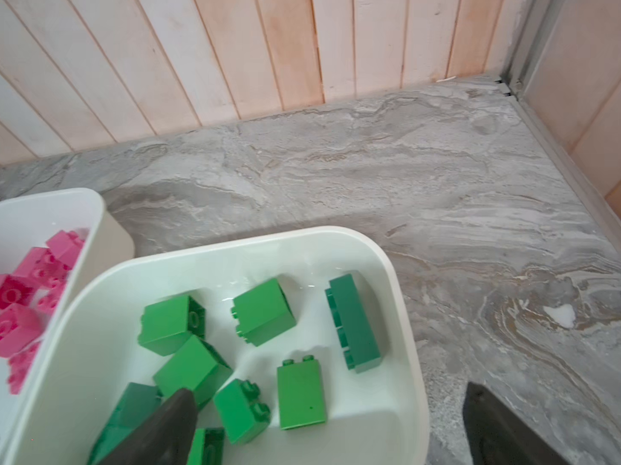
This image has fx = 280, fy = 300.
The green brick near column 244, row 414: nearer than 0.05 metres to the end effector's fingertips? no
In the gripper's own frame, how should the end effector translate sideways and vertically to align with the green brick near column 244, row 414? left 0.052 metres and down 0.093 metres
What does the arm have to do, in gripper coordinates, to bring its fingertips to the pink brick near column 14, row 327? left 0.281 metres, down 0.095 metres and forward 0.138 metres
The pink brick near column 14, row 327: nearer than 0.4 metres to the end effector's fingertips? yes
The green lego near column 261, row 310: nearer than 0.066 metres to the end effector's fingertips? no
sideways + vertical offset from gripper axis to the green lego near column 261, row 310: left 0.048 metres and down 0.060 metres
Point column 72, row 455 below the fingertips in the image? yes
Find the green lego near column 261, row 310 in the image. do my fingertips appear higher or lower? lower
